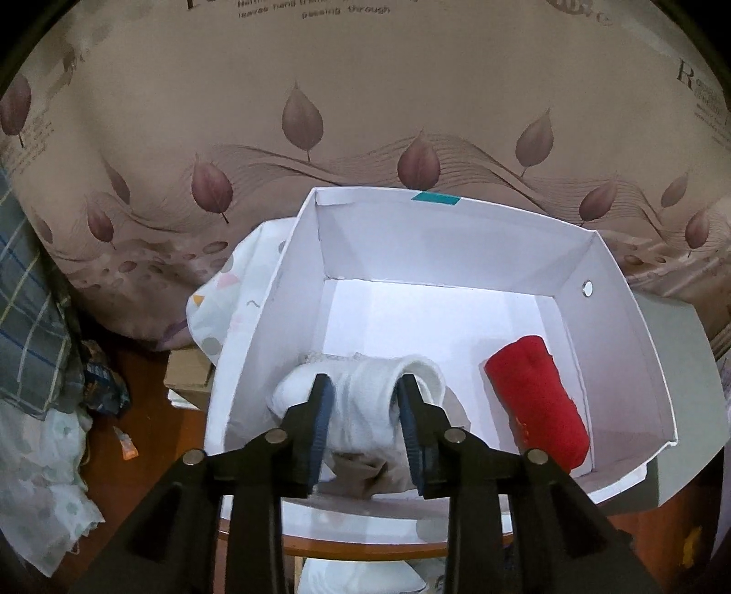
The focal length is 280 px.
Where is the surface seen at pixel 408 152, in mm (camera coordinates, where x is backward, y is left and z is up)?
(-311, -55, 198)

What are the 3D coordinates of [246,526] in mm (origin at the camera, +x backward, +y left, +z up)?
(-45, 27, -49)

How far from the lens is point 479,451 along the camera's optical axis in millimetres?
70

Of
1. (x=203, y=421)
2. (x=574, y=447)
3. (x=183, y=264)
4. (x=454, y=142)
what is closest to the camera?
(x=574, y=447)

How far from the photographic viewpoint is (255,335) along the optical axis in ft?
0.450

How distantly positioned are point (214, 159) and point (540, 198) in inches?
18.38

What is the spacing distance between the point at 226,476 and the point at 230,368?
19.4 centimetres

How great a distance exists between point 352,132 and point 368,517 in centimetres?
38.8

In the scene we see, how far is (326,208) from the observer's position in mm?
236

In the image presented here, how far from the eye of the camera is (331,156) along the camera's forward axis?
0.322 metres

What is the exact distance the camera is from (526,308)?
11.33 inches

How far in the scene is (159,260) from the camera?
41.3 centimetres

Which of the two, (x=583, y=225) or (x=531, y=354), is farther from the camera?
(x=583, y=225)

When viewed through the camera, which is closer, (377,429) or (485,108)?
(377,429)

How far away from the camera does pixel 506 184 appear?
1.089 feet

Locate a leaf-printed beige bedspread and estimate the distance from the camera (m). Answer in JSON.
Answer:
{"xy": [366, 114], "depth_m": 0.267}

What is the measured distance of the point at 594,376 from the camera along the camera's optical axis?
0.680 feet

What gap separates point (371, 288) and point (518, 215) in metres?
0.168
